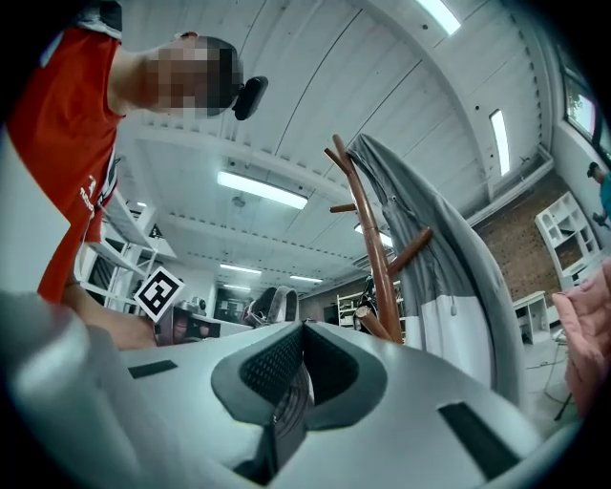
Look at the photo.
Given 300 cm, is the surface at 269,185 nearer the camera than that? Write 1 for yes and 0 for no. 1
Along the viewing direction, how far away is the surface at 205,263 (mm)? 4374 mm.
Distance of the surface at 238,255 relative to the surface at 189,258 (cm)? 204.2 cm.
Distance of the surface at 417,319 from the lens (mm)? 148 mm.
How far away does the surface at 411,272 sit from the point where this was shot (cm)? 17.4 cm.
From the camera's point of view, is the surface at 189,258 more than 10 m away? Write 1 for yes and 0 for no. 0
